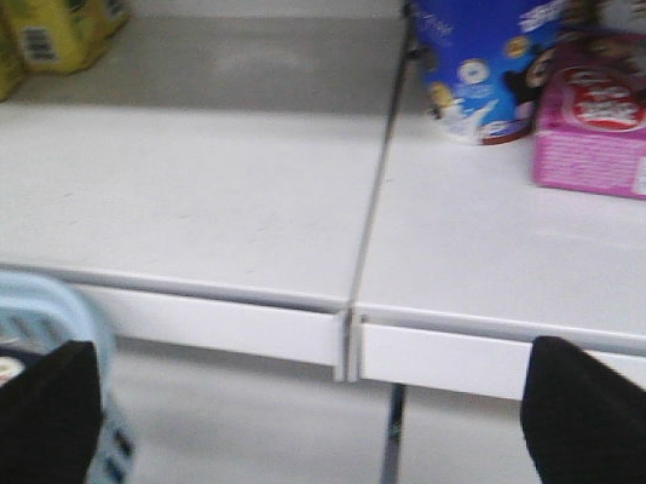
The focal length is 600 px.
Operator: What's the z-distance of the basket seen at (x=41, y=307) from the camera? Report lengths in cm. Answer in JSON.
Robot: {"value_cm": 30.1}
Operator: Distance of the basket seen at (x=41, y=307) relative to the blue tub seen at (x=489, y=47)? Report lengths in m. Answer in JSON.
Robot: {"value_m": 0.266}
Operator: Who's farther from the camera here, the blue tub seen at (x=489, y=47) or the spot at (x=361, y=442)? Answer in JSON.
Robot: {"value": "spot at (x=361, y=442)"}
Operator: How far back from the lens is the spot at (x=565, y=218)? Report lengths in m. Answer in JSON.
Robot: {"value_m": 0.301}
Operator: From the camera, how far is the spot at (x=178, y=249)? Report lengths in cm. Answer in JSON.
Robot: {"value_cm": 31.6}
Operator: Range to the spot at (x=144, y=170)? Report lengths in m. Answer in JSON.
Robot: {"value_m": 0.374}
